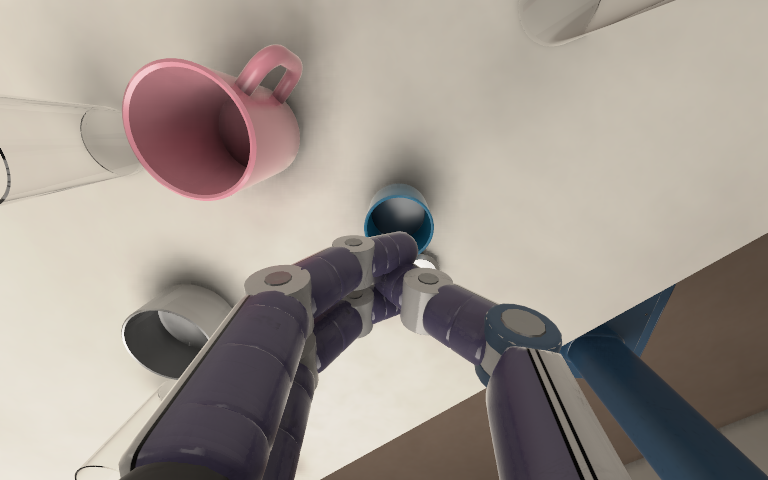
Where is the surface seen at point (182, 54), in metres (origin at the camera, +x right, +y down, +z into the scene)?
(-0.173, -0.159, 0.236)

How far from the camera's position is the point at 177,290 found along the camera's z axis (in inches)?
12.18

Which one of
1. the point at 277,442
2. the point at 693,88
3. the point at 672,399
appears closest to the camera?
the point at 277,442

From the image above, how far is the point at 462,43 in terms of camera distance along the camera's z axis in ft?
0.740

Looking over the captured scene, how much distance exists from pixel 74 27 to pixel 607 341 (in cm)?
119.8

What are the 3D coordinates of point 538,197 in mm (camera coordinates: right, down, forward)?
(152, -42, 271)

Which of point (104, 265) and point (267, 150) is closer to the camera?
point (267, 150)

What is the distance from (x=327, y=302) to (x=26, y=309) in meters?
0.516

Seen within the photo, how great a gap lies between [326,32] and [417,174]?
0.140m

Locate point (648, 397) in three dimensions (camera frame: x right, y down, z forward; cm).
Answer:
(62.1, 37.0, 64.6)

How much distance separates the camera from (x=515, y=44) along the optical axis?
225 millimetres

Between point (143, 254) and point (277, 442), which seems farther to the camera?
point (143, 254)

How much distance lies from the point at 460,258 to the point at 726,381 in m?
1.914

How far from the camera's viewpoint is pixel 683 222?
276mm

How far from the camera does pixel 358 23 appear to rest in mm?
223

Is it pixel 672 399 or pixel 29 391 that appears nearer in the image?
pixel 29 391

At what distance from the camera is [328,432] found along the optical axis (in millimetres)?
420

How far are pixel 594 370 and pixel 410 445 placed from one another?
1201 mm

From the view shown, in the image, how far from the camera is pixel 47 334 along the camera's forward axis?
0.365 m

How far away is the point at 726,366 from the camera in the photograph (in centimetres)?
125.0

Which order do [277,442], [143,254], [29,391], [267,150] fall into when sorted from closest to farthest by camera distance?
[277,442], [267,150], [143,254], [29,391]

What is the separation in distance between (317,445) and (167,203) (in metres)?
0.408

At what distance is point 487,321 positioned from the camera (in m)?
0.080
